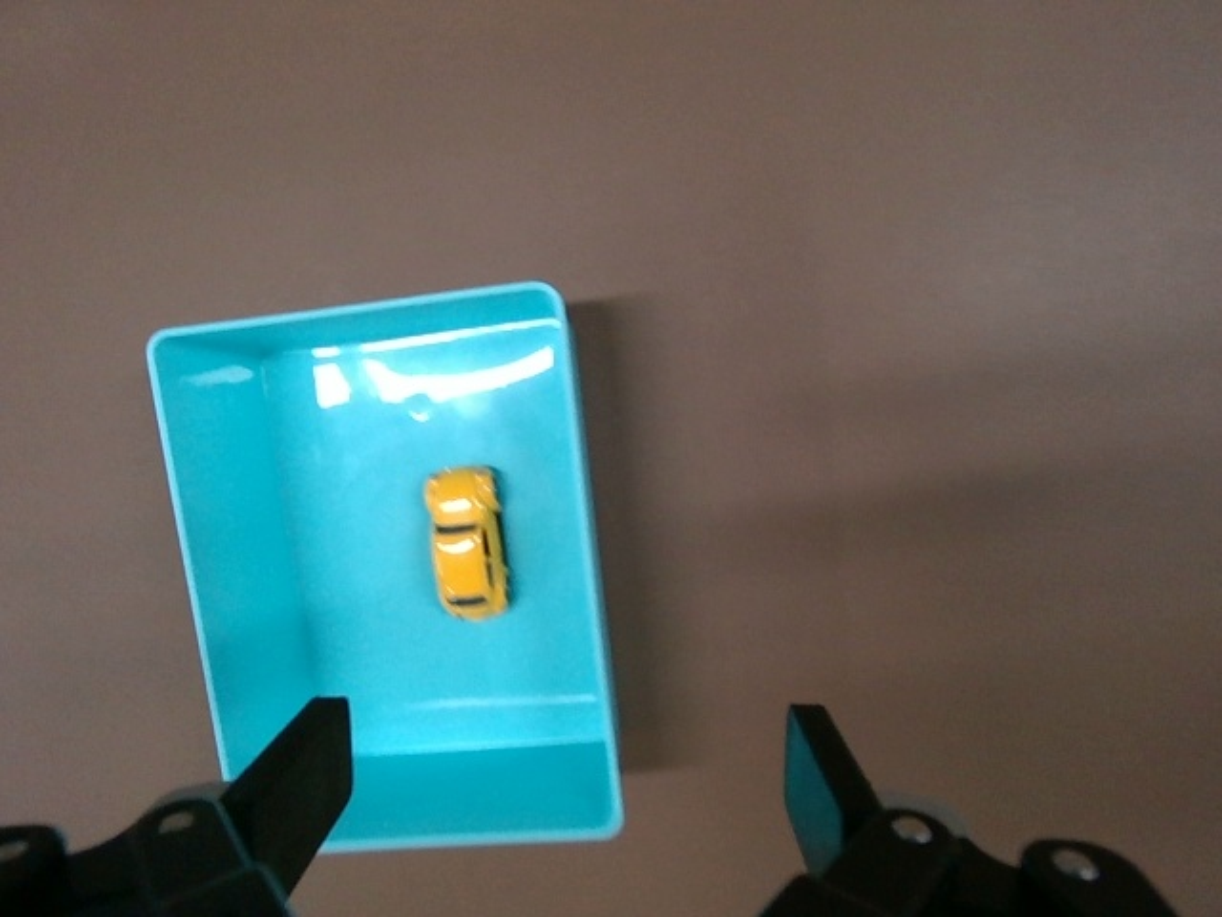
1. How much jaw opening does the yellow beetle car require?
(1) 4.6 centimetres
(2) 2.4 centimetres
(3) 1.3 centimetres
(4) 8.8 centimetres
(1)
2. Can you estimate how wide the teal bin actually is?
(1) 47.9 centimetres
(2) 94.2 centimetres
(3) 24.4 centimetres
(3)
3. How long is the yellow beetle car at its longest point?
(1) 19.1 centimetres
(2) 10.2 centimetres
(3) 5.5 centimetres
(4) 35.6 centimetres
(2)
